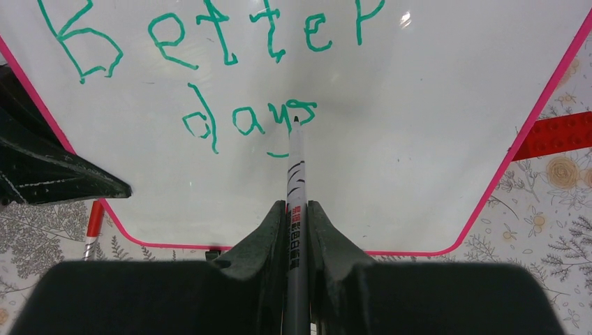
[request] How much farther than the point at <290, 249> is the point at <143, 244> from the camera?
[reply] 21.4 centimeters
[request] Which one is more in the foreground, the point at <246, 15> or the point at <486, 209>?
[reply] the point at <246, 15>
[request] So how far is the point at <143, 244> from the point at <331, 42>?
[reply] 28.6 centimeters
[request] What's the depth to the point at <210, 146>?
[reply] 23.3 centimeters
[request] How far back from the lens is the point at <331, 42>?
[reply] 17.8 centimeters
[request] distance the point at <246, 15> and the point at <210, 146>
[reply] 10.1 centimeters
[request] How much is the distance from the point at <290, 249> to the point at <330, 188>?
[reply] 15.2 centimeters
